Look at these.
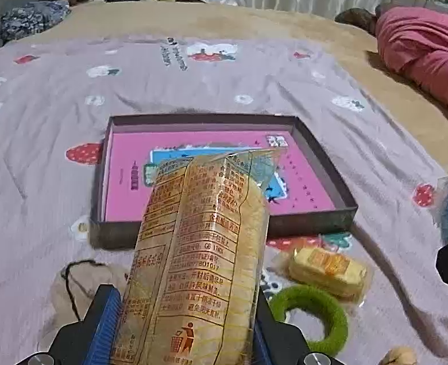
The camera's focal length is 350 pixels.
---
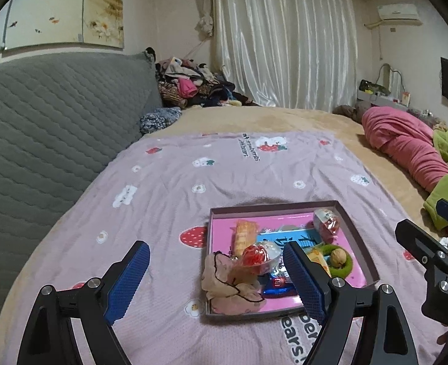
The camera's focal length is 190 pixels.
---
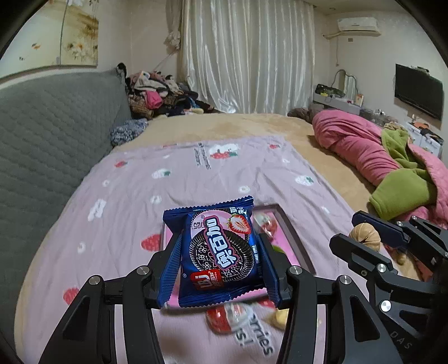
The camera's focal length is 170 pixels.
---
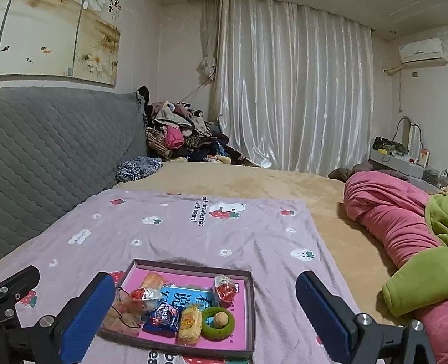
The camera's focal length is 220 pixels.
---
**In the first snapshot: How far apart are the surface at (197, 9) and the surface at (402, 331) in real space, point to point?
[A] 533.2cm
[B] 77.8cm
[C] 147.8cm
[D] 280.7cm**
[C] 147.8cm

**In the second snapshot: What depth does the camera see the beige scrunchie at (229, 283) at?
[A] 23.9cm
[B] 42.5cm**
[A] 23.9cm

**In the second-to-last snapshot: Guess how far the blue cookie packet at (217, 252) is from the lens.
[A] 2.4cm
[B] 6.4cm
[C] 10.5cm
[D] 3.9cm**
[C] 10.5cm

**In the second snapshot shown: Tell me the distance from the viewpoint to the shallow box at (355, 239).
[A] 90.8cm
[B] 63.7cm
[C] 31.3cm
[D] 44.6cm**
[C] 31.3cm

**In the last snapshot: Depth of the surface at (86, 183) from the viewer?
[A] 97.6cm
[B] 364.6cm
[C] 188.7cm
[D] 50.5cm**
[A] 97.6cm

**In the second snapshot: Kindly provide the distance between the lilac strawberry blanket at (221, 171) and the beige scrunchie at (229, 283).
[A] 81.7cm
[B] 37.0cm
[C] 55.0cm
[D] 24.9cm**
[B] 37.0cm

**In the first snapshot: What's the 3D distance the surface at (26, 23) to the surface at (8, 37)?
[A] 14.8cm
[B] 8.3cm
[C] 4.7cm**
[B] 8.3cm

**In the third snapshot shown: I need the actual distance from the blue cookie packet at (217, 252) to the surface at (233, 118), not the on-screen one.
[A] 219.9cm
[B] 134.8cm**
[B] 134.8cm

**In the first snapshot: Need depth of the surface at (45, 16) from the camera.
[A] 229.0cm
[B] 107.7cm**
[B] 107.7cm

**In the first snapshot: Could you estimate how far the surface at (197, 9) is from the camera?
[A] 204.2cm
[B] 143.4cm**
[B] 143.4cm

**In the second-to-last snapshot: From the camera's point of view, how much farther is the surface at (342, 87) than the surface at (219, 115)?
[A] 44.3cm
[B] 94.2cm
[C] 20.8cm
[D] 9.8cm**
[B] 94.2cm

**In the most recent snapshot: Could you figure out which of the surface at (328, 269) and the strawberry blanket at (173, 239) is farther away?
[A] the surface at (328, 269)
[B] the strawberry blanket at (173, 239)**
[B] the strawberry blanket at (173, 239)

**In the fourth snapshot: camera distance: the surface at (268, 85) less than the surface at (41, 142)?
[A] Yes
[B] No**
[B] No

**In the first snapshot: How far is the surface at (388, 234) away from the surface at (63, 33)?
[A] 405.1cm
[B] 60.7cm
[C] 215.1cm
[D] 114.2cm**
[D] 114.2cm

